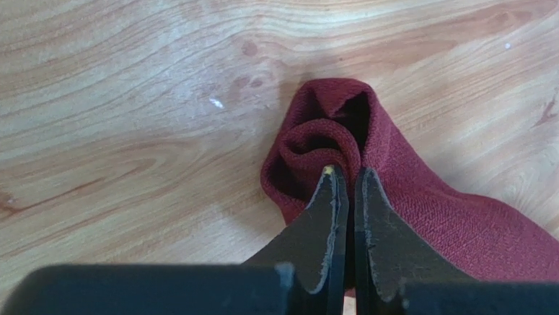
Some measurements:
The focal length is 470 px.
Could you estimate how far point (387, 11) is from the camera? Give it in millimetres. Approximately 179 millimetres
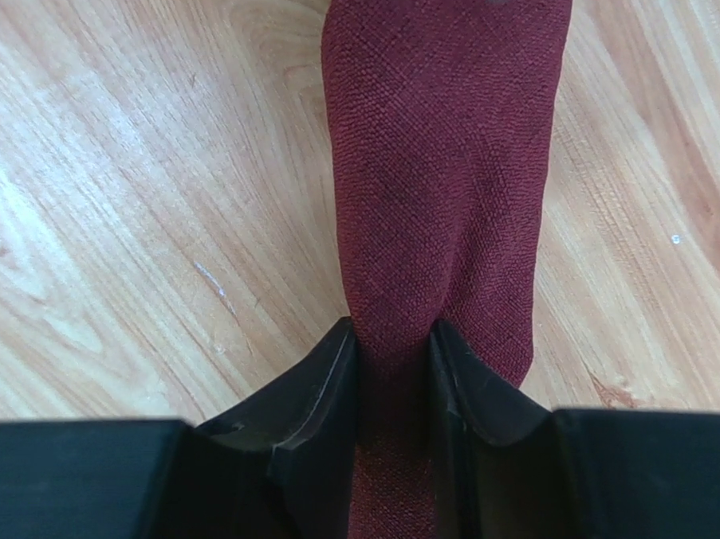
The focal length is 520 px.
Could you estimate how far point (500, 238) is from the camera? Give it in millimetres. Approximately 138 millimetres
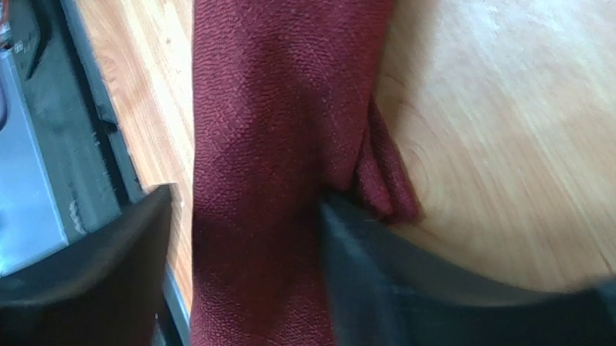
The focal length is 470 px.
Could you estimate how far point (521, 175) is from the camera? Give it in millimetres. Approximately 115 millimetres
